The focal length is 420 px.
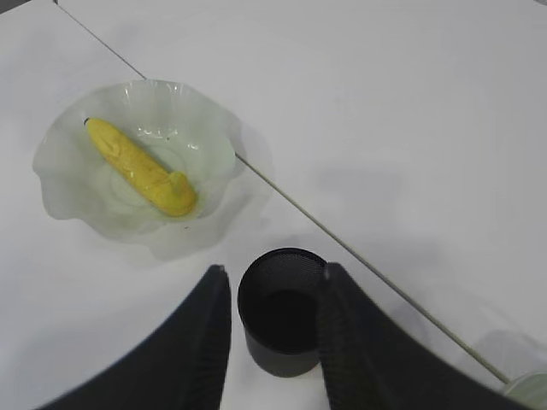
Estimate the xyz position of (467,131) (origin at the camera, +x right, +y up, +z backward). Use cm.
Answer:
(24.4, 7.2, -53.5)

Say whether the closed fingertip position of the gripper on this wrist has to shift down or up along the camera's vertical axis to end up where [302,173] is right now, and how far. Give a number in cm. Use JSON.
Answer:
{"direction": "up", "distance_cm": 4.3}

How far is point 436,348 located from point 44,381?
1.175 ft

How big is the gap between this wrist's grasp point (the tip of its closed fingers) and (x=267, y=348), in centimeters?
20.4

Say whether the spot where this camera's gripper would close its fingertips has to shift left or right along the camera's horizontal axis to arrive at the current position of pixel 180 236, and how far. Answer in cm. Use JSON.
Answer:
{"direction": "left", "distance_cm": 10.0}

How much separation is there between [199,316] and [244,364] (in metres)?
0.337

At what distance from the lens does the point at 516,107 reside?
0.558m

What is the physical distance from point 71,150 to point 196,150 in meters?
0.136

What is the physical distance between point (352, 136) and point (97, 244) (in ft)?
1.059

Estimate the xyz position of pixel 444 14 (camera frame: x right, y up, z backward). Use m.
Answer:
(0.270, 0.278, -0.677)

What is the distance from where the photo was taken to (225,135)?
465mm

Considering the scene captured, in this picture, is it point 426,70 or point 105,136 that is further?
point 426,70

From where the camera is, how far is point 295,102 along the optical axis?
22.28 inches

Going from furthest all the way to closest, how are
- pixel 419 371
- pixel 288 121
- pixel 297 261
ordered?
pixel 288 121 → pixel 297 261 → pixel 419 371

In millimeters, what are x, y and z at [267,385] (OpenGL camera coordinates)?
(-7, -179, -383)

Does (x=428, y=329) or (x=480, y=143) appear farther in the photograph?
(x=480, y=143)

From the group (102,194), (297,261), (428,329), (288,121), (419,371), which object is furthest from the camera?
(288,121)

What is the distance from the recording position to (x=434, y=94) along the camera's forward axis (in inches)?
22.54

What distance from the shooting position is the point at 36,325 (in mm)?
404

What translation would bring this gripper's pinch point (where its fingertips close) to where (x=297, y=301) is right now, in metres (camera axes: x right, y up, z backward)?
(0.022, -0.080, -0.271)

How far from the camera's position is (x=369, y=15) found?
676mm

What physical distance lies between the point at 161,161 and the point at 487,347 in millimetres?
391

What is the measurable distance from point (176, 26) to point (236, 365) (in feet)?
1.676

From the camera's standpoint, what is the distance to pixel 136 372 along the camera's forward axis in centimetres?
6.9

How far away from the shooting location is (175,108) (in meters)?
0.508

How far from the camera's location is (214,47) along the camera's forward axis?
633mm

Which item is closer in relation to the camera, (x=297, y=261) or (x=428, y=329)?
(x=297, y=261)
